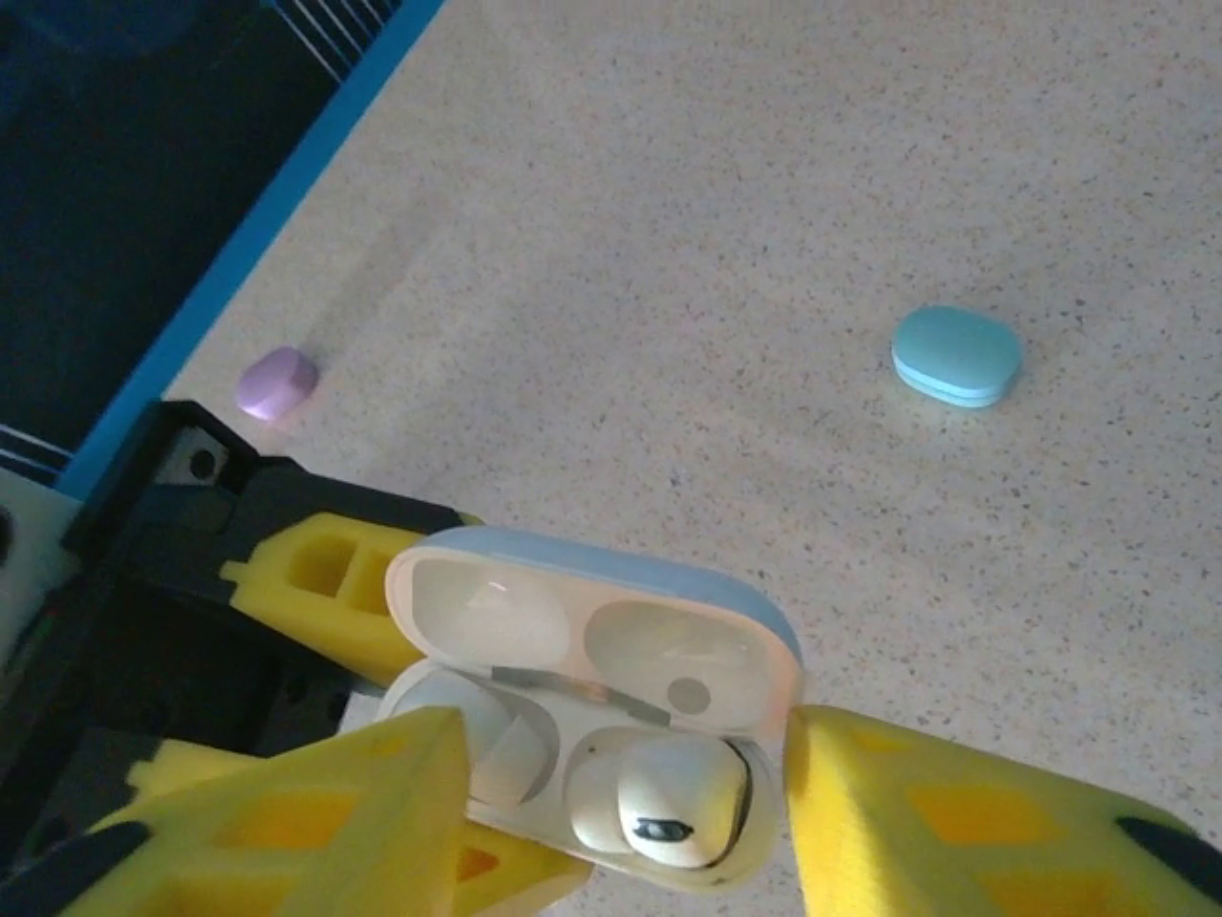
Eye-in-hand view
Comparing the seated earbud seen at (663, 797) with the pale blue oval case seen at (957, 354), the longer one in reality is the pale blue oval case.
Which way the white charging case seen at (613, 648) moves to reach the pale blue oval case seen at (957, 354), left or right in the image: right.
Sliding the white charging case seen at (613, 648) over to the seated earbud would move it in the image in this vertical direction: down.
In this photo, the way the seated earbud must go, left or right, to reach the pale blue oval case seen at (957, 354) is right.
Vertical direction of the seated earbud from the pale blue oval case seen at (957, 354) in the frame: down
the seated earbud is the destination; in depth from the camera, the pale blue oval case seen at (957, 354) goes closer
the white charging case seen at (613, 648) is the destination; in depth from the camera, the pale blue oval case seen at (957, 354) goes closer
